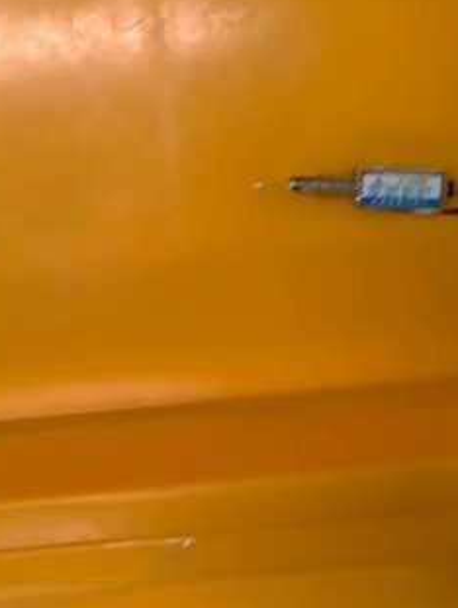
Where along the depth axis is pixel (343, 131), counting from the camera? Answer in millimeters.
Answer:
About 263 mm.
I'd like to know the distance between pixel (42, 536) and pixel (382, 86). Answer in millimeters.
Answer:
About 180 mm.
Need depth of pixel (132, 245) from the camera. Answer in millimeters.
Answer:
About 272 mm.
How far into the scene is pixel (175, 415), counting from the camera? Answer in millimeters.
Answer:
About 276 mm.
